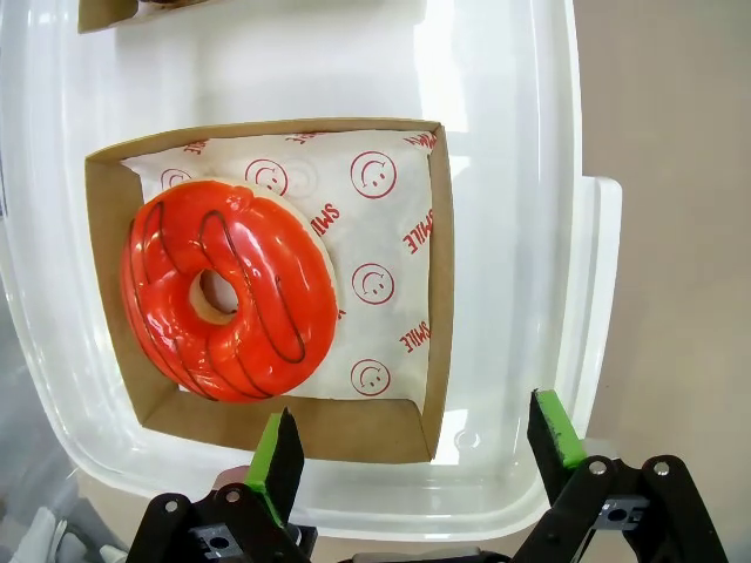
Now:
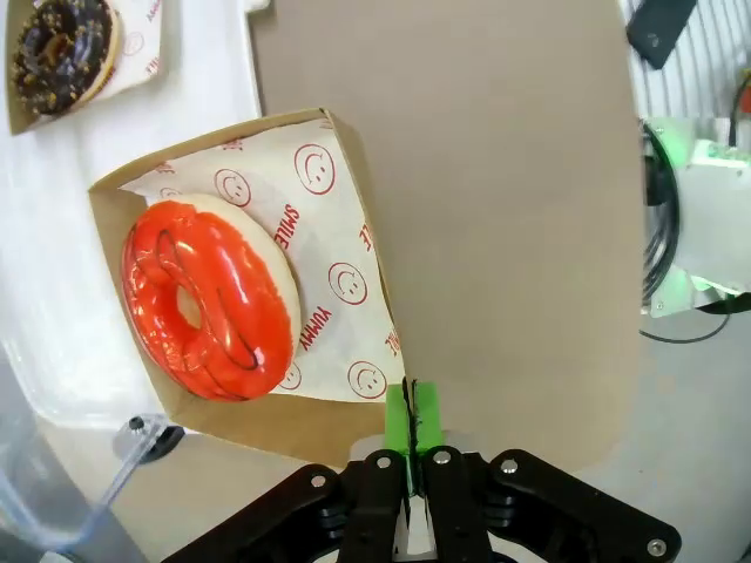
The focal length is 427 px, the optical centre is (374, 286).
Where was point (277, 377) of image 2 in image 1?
moved
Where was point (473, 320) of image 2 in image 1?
[710, 412]
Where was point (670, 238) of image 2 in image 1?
out of view
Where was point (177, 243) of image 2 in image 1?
moved
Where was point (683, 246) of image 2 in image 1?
out of view
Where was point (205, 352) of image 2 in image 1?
moved
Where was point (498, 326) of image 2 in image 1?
[727, 418]
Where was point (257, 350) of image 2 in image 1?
moved
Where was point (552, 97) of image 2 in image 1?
out of view
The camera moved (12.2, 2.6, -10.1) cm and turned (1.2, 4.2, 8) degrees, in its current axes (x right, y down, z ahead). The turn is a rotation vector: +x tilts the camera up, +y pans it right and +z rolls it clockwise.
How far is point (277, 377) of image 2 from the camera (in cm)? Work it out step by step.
Match in image 1: it moved, so can't triangulate
Estimated depth: about 15.5 cm
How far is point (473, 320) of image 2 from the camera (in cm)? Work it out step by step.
Match in image 1: (710, 412)
Lens distortion: too large to triangulate
Estimated depth: about 30.0 cm
